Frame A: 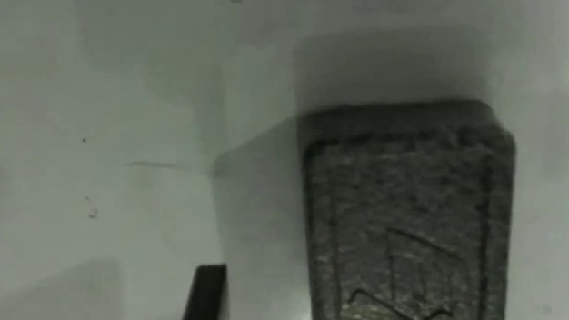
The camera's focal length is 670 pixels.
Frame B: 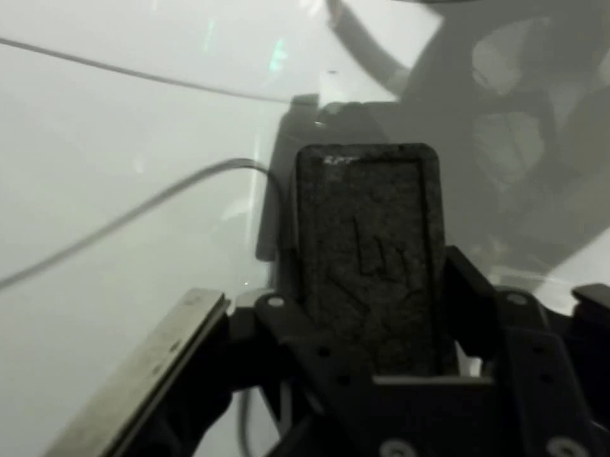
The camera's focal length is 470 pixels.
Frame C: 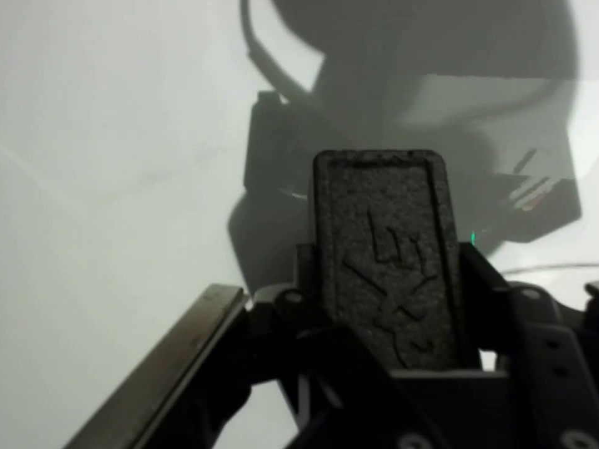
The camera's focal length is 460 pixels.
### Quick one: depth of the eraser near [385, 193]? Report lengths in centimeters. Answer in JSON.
{"value_cm": 16.2}

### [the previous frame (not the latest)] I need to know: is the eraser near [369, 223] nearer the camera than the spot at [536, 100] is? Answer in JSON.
{"value": true}

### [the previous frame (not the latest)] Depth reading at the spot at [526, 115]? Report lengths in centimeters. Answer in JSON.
{"value_cm": 20.8}

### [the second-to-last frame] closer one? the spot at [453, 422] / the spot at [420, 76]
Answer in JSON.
{"value": "spot at [453, 422]"}

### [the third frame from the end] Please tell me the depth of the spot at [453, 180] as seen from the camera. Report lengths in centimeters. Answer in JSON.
{"value_cm": 15.0}

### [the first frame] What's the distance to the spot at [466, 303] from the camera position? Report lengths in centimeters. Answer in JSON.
{"value_cm": 15.5}

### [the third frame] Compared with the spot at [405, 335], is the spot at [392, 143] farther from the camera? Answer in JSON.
{"value": true}

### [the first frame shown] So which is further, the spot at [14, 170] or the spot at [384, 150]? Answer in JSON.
{"value": "spot at [14, 170]"}

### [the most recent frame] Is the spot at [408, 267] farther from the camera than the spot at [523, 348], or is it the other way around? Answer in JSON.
{"value": "spot at [408, 267]"}

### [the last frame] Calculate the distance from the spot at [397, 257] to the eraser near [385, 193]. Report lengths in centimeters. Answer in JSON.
{"value_cm": 2.5}

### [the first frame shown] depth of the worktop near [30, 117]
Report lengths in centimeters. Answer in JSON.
{"value_cm": 19.1}

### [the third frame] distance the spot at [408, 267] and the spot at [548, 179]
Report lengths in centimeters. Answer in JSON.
{"value_cm": 13.4}

